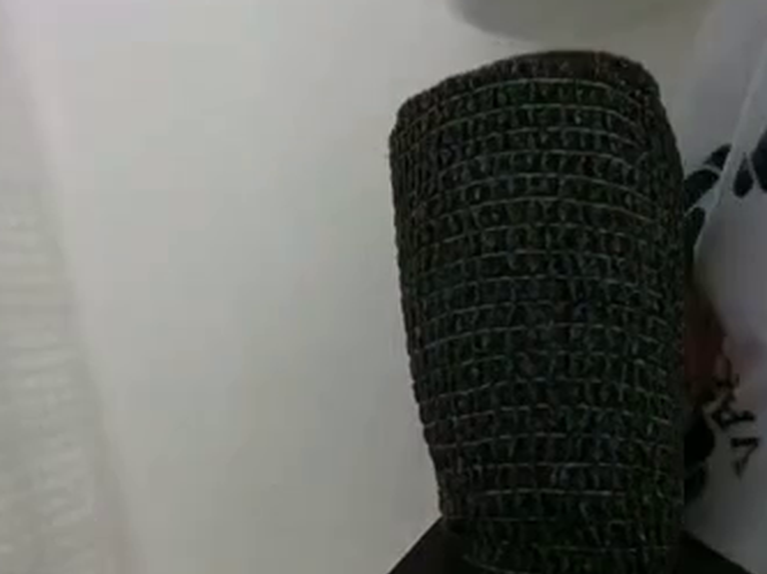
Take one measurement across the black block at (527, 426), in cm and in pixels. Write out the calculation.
True size ≈ 2.9 cm
Edges: (425, 435), (685, 414)
Size in pixels = √((685 - 425)² + (435 - 414)²) = 261 px
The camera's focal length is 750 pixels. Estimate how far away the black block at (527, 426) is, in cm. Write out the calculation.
Depth = focal length × true size / size in pixels = 750 × 2.9 / 261 = 8.3 cm
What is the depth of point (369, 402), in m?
0.143
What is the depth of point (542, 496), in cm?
7.7
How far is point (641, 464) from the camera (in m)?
0.078
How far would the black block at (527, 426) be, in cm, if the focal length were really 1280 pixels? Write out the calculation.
Depth = focal length × true size / size in pixels = 1280 × 2.9 / 261 = 14.2 cm
